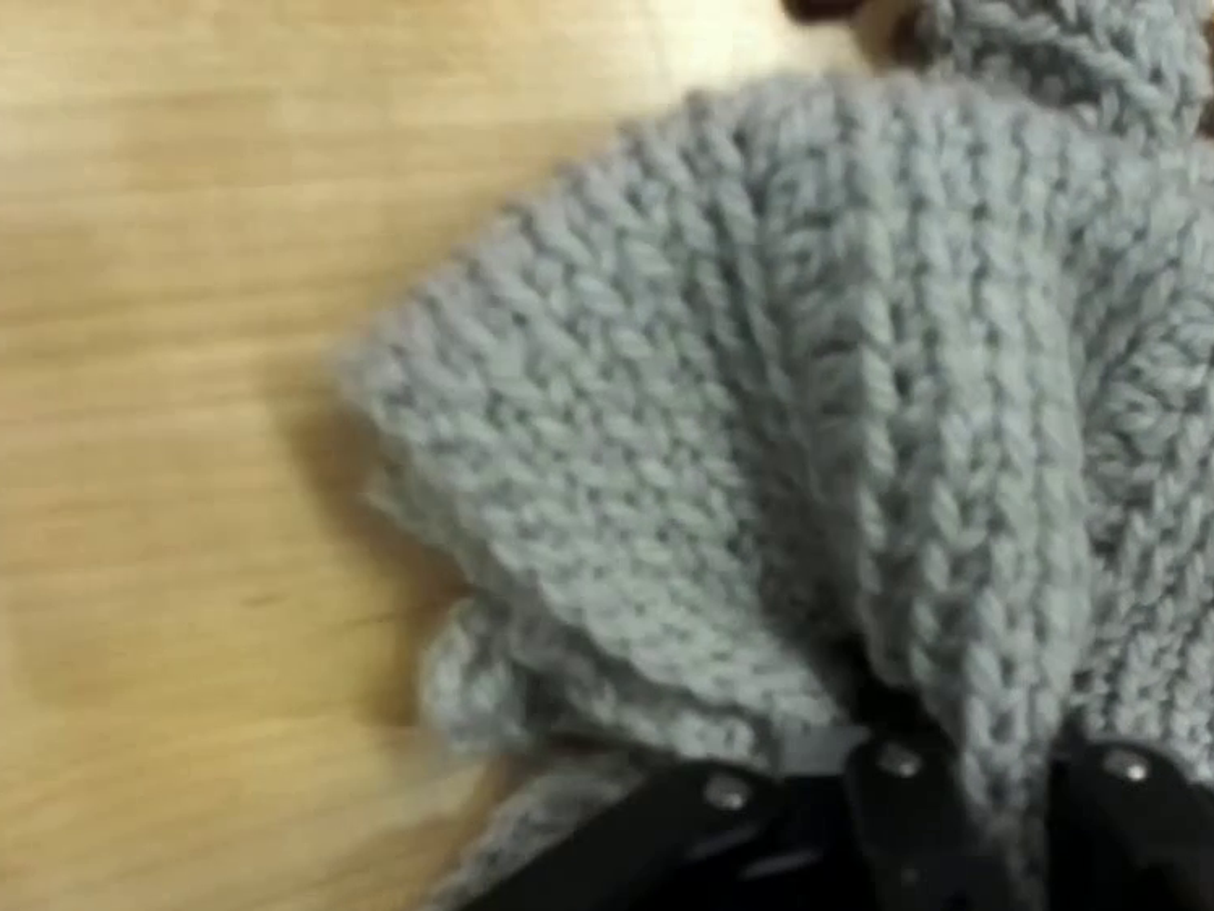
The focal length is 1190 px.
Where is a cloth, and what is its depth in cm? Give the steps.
Pixel: (699, 388)
Edges: (907, 66), (1051, 748)
Apparent size = sqrt((1051 - 907)^2 + (748 - 66)^2) = 697 px
Physical size: about 7.8 cm
Depth = focal length * physical size / apparent size = 1190 * 7.8 / 697 = 13.3 cm
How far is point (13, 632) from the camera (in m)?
0.127
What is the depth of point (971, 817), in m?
0.120
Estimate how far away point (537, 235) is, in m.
0.126
